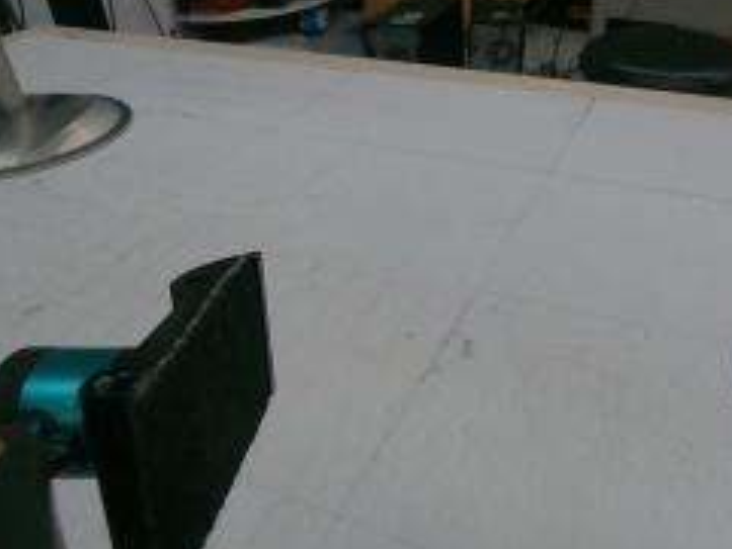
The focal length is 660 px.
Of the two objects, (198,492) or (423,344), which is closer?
(198,492)

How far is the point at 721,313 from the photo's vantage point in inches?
10.59

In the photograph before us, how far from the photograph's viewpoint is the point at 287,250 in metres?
0.340

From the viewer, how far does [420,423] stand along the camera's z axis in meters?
0.237

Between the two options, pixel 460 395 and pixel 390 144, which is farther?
pixel 390 144

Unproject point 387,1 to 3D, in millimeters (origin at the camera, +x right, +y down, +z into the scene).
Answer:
(99, -1198, 2877)

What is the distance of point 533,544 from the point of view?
0.194 meters

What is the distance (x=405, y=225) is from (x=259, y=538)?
0.610 feet

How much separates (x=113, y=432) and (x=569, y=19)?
306.1 centimetres

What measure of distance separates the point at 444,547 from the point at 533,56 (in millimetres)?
2461

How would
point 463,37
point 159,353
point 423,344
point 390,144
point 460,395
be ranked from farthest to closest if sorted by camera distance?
point 463,37
point 390,144
point 423,344
point 460,395
point 159,353

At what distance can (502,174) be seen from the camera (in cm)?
38.8

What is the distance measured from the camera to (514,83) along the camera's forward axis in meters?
0.515

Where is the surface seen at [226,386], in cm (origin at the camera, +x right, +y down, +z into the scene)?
(-1.8, 1.5, 9.0)

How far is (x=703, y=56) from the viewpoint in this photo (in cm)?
115.7

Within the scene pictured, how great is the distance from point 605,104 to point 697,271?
21.0 cm

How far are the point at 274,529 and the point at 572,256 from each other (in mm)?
188

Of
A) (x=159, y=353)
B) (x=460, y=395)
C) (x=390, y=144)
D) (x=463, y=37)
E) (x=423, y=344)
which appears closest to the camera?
(x=159, y=353)

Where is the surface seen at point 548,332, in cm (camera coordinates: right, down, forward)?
(7.7, 2.4, 27.0)

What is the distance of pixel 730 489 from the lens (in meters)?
0.200

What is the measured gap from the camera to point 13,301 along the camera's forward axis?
0.325 m

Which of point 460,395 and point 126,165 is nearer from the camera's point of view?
point 460,395

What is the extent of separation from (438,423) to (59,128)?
37.3 centimetres
